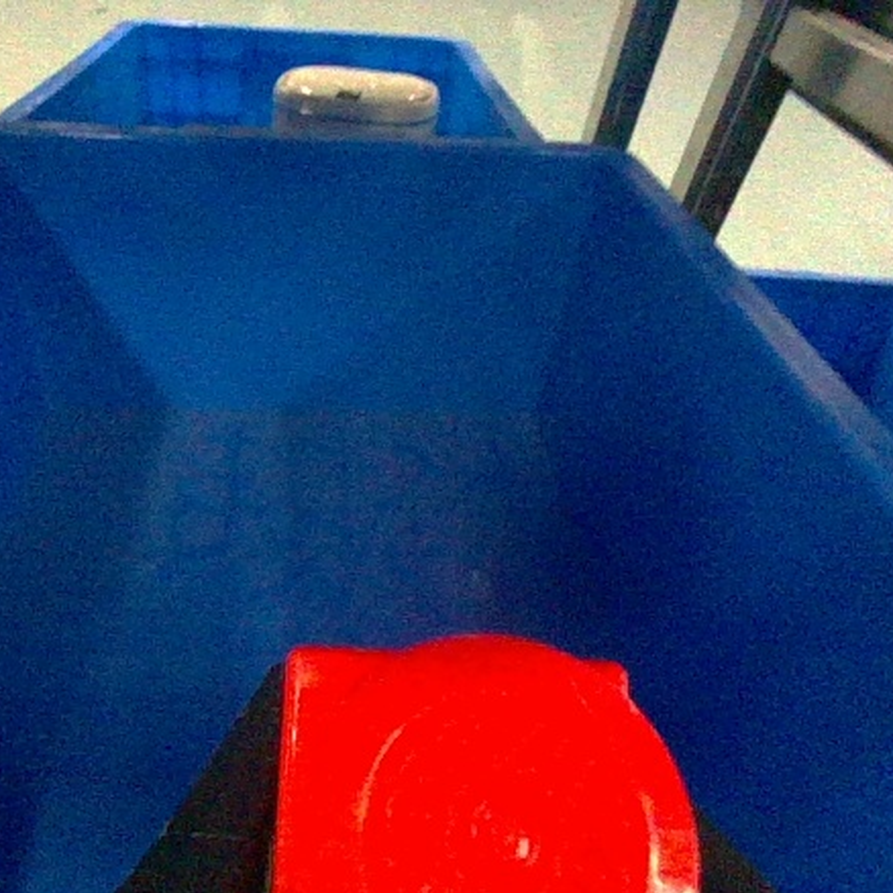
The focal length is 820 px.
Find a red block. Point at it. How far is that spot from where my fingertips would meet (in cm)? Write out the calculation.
Where the fingertips would meet: pixel (416, 690), depth ≈ 10.1 cm
Red block: pixel (478, 818), depth ≈ 6.4 cm
Ahead = object depth − fingertip depth = 6.4 − 10.1 = -3.7 cm
Right of the fingertips ≈ 0.1 cm
Down from the fingertips ≈ 0.2 cm
Distance = √(ahead² + right² + down²) = √((-3.7)² + 0.1² + 0.2²) = 3.7 cm
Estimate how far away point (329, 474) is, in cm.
48.8
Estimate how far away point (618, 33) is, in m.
0.781
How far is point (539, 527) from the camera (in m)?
0.464
